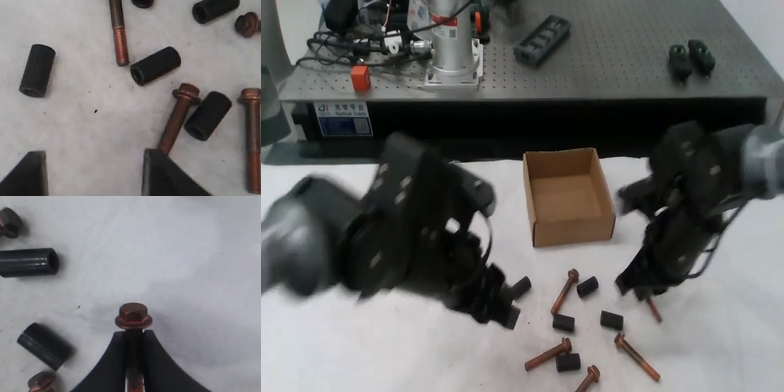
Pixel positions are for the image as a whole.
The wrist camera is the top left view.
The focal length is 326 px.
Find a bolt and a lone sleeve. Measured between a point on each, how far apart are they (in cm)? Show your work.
Bolt: at (177, 116), depth ~ 22.1 cm
Lone sleeve: at (38, 70), depth ~ 21.1 cm
Offset across the image ~ 9.7 cm
Depth offset = 22.1 - 21.1 = 1.0 cm
Total distance = sqrt(offset across the image**2 + depth offset**2) = sqrt(9.7**2 + 1.0**2) = 9.8 cm
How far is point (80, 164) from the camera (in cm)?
21.4
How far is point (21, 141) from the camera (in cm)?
21.4
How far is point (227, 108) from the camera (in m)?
0.223
